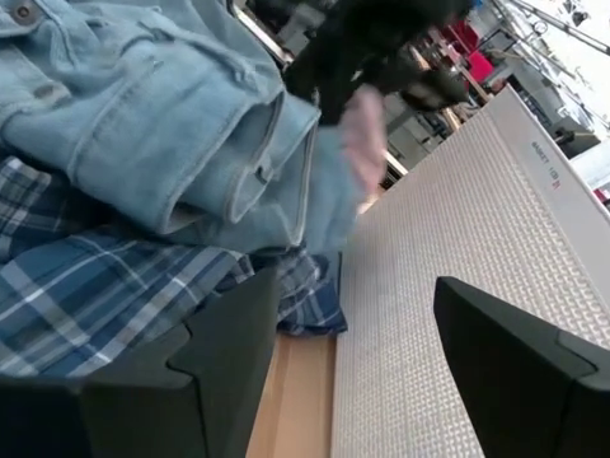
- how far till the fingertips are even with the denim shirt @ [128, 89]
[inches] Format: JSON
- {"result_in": 2.5}
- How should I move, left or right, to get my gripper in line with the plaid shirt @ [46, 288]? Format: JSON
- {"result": "left"}
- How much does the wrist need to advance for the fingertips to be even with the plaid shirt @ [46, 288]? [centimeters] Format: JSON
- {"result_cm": 2.4}
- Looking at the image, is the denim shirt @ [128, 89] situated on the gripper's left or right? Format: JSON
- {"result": "left"}
